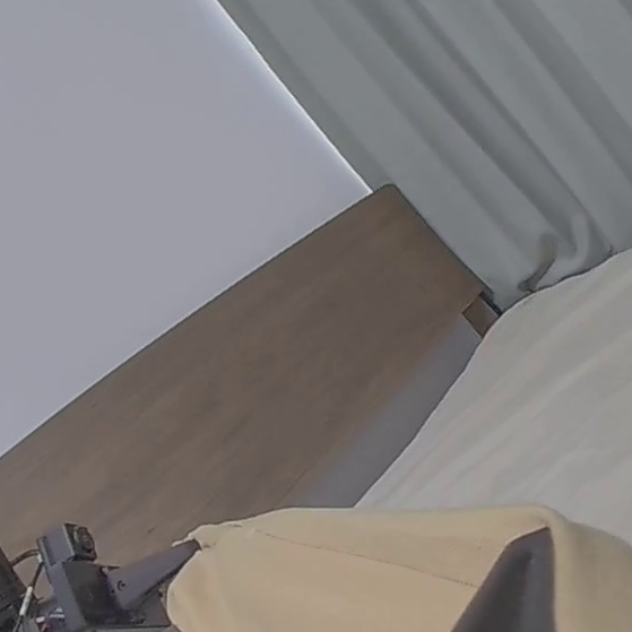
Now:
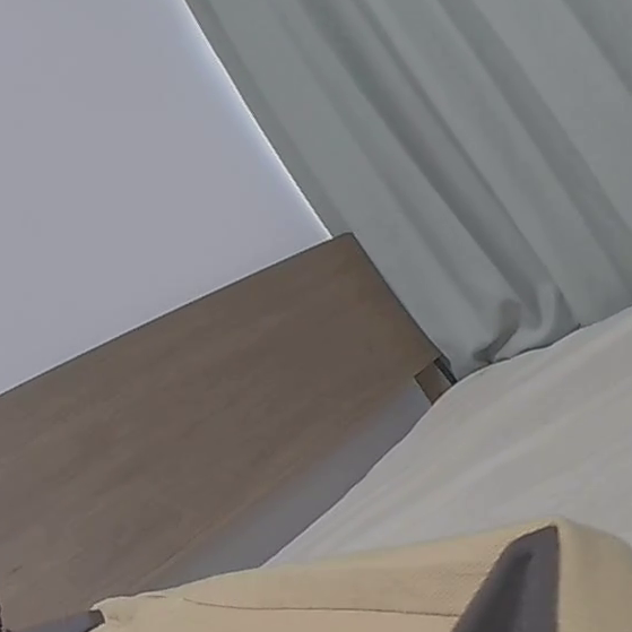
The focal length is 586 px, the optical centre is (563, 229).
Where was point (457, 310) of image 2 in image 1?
[499, 246]
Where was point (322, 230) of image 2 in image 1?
[363, 185]
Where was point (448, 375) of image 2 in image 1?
[494, 308]
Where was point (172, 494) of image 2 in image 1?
[274, 441]
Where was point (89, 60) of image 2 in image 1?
[118, 46]
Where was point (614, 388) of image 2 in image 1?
out of view
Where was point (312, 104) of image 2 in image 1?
[344, 68]
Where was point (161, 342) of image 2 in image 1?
[241, 305]
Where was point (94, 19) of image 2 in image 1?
[114, 5]
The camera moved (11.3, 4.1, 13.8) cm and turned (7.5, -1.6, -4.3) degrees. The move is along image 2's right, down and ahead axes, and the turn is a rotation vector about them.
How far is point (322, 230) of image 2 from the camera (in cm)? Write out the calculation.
In image 1: (363, 185)
Lens distortion: too large to triangulate
Depth ≈ 146.7 cm
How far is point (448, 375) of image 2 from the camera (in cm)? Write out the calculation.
In image 1: (494, 308)
Lens distortion: small
Corrected for the turn = (494, 308) rotated by (-7.5, 1.6, 4.3) degrees = (500, 383)
Parallax in x = 500 − 448 = 52 px
Pixels from centre = 500 − 563 = -63 px
Depth = (focal length × move right − pixels from centre × move ahead) / parallax = (586 × 11.3 − (-63) × 13.8) / 52 = (6621.8 − (-869.4)) / 52 = 7491.2 / 52 = 144.1 cm
